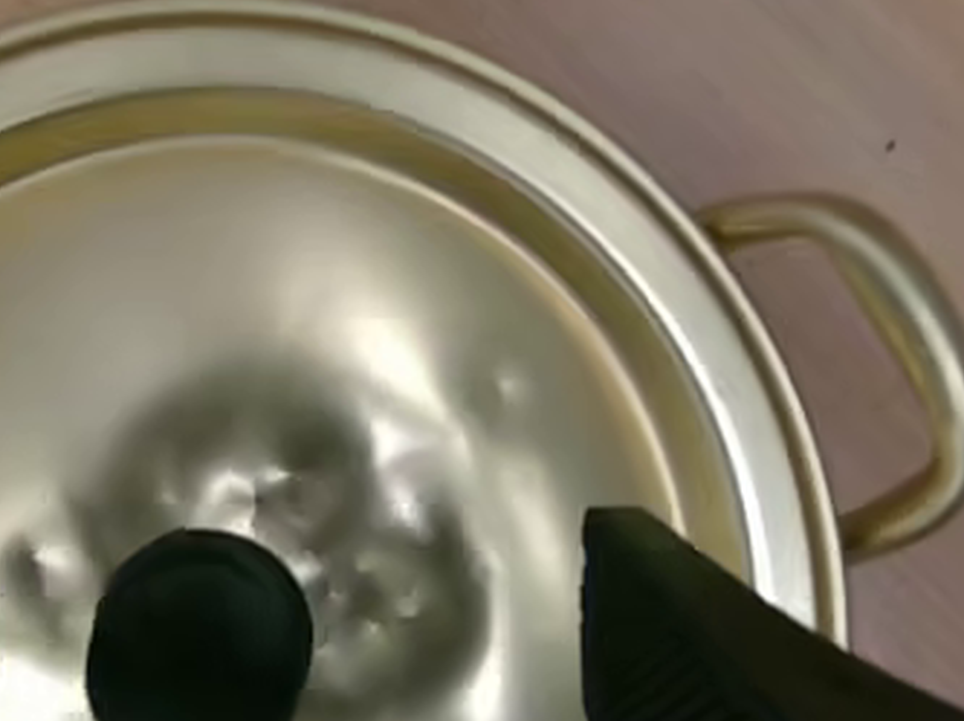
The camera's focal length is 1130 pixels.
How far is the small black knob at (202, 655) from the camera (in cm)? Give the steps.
Real size: about 2.5 cm
Edge pixels: (88, 655), (311, 655)
Apparent size = 311 - 88 = 223 px
Depth = focal length * real size / apparent size = 1130 * 2.5 / 223 = 12.7 cm
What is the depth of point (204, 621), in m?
0.122
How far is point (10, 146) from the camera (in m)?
0.156
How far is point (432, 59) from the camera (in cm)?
16.0
